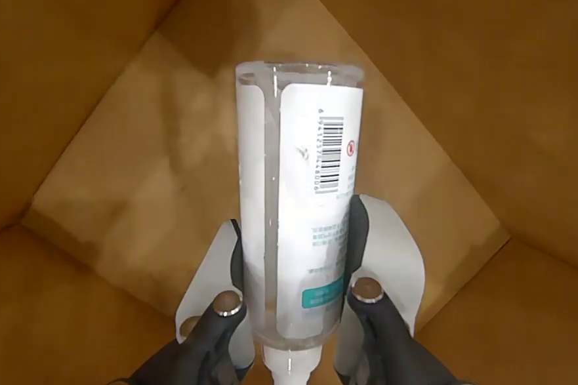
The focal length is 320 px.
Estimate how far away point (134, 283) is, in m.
0.222
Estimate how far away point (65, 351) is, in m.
0.160
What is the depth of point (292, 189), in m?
0.090
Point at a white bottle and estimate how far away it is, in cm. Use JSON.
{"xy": [297, 113], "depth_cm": 8.4}
